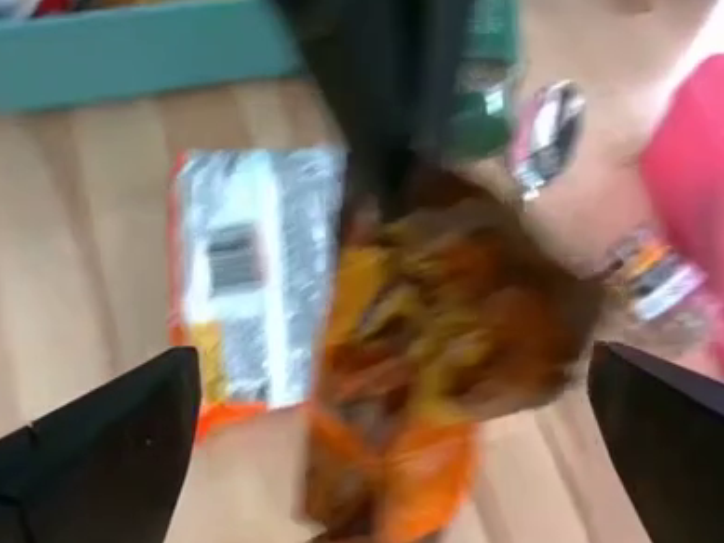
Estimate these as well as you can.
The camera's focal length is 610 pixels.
From the look of it, the surface at <222, 441> is 26.6 centimeters from the camera.
As the crow flies, the surface at <695, 186> to the surface at <80, 225> is 30.0 centimeters.
Comparing how far the surface at <644, 465> and the surface at <533, 421> are from the camera, the nearer is the surface at <644, 465>.
